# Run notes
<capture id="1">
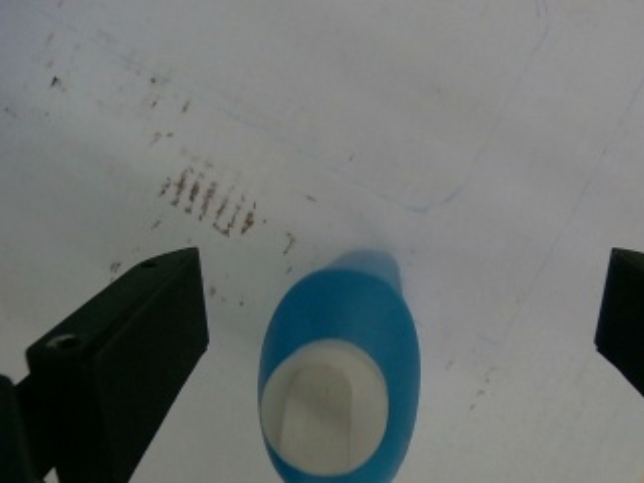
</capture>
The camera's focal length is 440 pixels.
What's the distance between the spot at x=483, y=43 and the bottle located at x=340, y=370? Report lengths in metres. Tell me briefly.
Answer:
Close to 0.266 metres.
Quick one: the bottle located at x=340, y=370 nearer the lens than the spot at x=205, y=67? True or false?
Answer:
True.
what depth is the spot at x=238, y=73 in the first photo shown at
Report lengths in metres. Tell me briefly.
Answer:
It's roughly 0.315 metres from the lens.
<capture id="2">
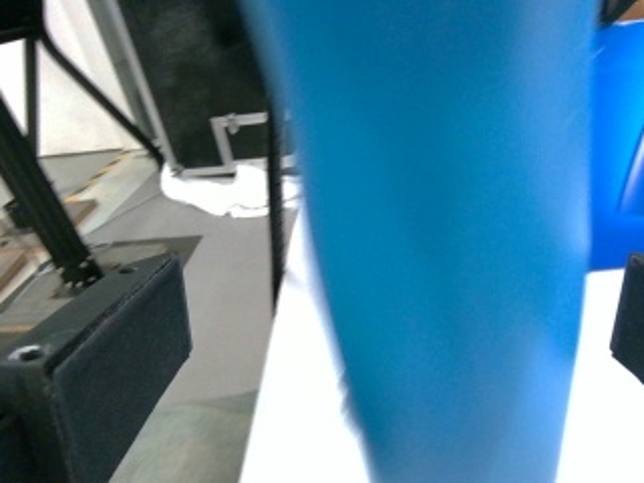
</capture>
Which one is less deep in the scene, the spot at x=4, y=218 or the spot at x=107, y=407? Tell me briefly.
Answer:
The spot at x=107, y=407 sits closer.
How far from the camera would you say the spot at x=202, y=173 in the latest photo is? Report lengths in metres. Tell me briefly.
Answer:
Around 2.267 metres.
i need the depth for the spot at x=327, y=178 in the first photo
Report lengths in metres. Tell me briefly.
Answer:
It's about 0.304 metres away.
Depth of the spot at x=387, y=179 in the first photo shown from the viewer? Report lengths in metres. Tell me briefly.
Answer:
Around 0.297 metres.
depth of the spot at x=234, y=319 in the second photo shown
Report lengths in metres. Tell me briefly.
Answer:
About 1.335 metres from the camera.
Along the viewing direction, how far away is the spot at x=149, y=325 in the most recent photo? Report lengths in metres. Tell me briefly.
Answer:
Roughly 0.080 metres.
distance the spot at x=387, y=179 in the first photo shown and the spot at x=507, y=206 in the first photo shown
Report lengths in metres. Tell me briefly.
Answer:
Close to 0.083 metres.
